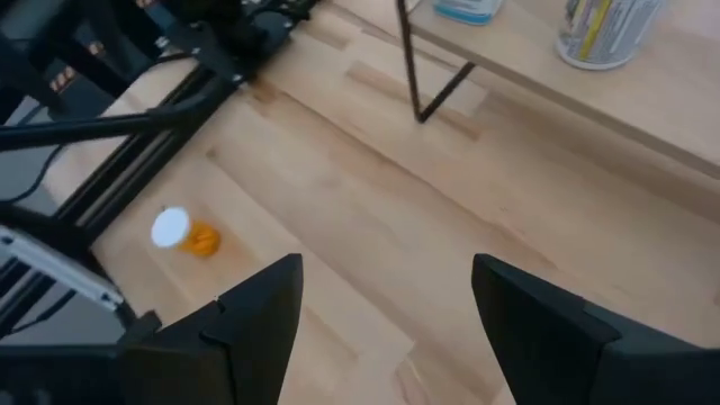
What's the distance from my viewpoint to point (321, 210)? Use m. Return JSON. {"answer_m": 0.427}
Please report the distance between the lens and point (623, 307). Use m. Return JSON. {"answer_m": 0.315}
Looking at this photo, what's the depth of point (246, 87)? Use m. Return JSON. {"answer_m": 0.531}
